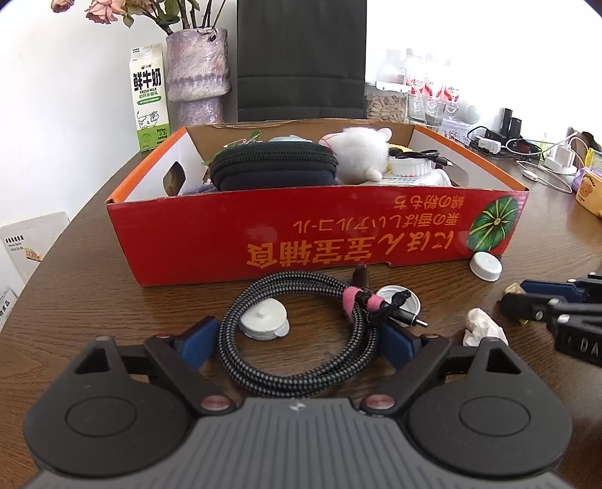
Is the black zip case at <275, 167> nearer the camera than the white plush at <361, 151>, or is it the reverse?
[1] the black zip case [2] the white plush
1
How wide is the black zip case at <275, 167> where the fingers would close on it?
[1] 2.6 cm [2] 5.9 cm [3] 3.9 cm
1
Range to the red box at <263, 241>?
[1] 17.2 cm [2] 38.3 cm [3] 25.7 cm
1
